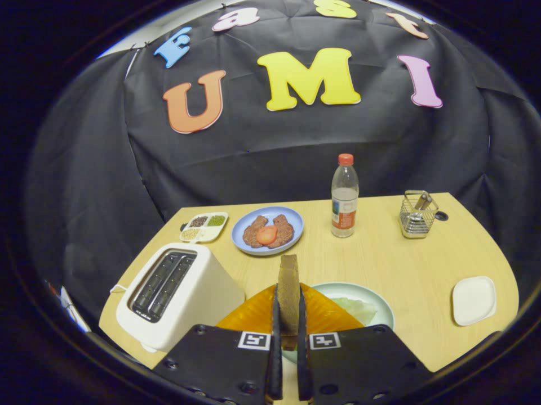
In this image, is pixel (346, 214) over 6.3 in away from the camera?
Yes
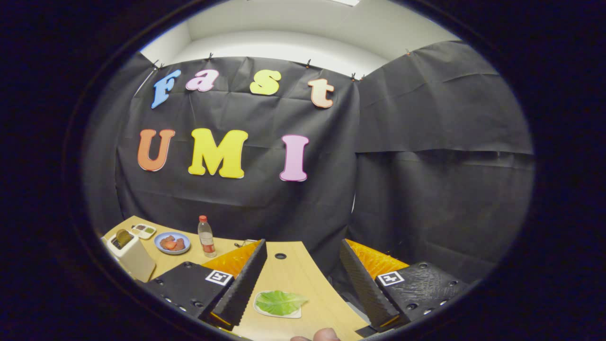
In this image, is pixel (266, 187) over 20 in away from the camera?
Yes
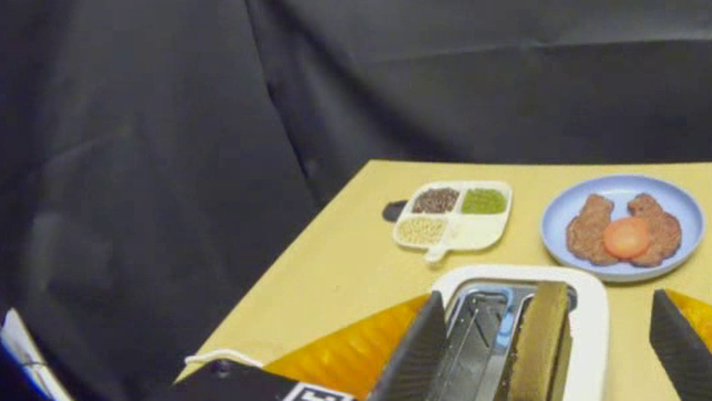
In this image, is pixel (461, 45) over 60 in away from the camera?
No
